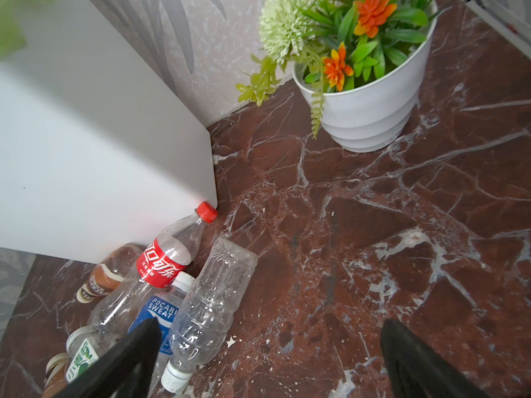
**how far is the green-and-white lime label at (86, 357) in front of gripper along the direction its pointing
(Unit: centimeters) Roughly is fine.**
14 centimeters

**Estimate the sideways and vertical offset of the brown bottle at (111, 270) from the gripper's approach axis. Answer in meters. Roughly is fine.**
0.24 meters left / 0.16 meters down

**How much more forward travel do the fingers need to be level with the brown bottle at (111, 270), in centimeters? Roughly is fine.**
21 centimeters

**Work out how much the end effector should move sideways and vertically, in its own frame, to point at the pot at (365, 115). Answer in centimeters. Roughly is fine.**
10 centimeters right / 6 centimeters up

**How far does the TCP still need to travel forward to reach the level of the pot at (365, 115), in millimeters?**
167 millimeters

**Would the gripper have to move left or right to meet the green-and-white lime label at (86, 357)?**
left

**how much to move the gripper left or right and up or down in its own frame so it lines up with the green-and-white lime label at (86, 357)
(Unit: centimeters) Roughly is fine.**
26 centimeters left / 25 centimeters down

